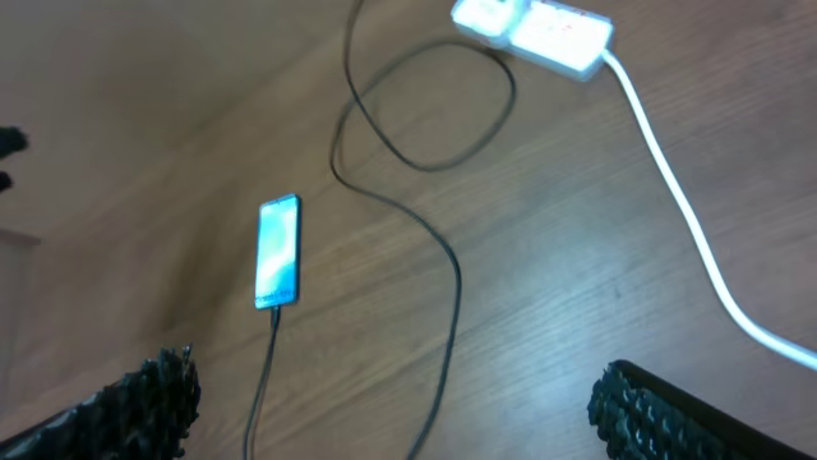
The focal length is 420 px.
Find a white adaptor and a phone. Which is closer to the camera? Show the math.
White adaptor: at (554, 33), depth ≈ 46.6 cm
Phone: at (276, 270), depth ≈ 57.6 cm
Comparison: 46.6 < 57.6
Answer: white adaptor
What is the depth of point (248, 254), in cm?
62.4
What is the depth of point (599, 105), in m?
0.442
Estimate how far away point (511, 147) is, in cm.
47.6
